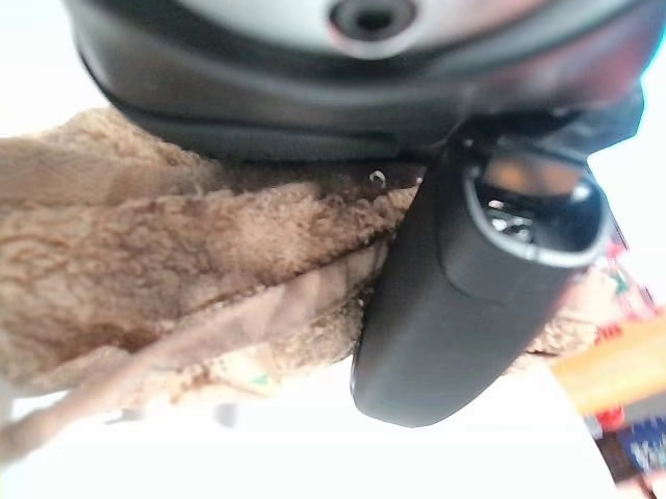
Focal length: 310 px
how far apart the spot at pixel (352, 165) and the spot at pixel (200, 456)
Answer in cm. Tell me briefly. Somewhere around 13.5 centimeters.
What's the camera depth reading for the spot at pixel (200, 456), in cm? Tell me briefly. I'd estimate 13.3 centimeters.
Quick one: depth of the spot at pixel (59, 185), in cm? Tell me briefly. The spot at pixel (59, 185) sits about 7.3 centimeters away.
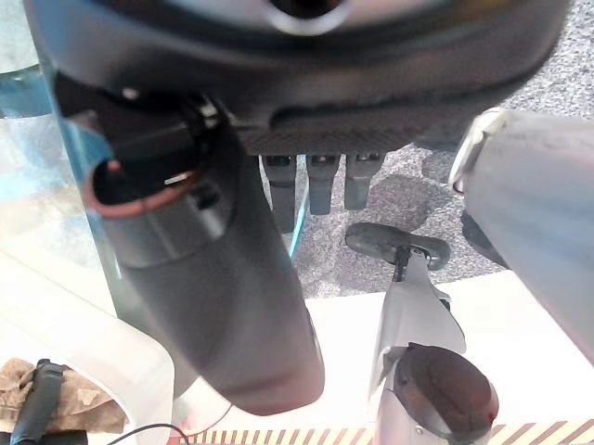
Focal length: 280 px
how far apart the spot at pixel (268, 206) and the spot at pixel (21, 287)
Answer in cm. Tell me briefly. Somewhere around 42.7 centimeters.
What's the camera depth reading for the spot at pixel (538, 93), in cm? Tell me briefly. I'd estimate 48.9 centimeters.
Quick one: depth of the spot at pixel (206, 192), in cm? Tell me briefly. The spot at pixel (206, 192) sits about 6.4 centimeters away.
